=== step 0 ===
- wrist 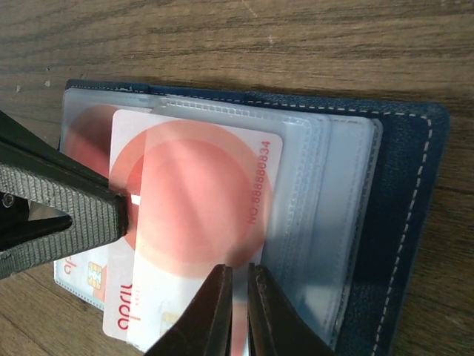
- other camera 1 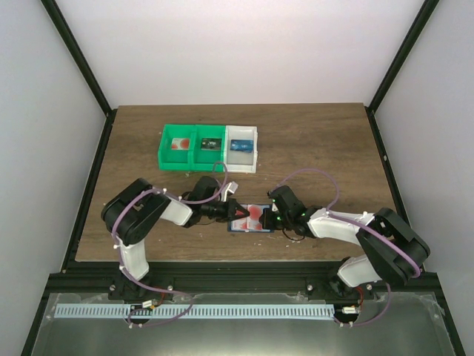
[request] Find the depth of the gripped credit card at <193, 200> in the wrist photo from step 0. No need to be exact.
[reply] 10 centimeters
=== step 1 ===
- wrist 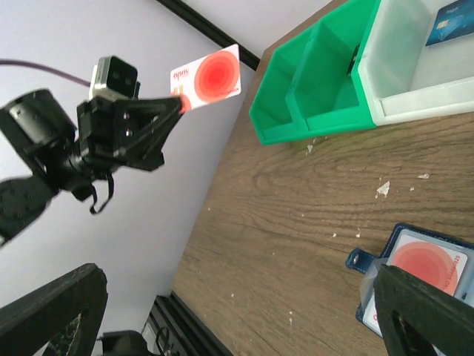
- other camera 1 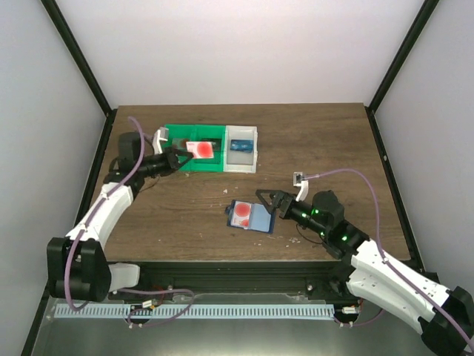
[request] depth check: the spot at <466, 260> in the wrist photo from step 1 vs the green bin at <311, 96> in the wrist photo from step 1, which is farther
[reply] The green bin at <311, 96> in the wrist photo from step 1
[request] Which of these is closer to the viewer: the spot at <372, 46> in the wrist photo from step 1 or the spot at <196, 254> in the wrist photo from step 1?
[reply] The spot at <372, 46> in the wrist photo from step 1
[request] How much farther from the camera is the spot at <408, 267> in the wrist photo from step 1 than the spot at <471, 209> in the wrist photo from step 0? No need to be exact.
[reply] 18 centimeters
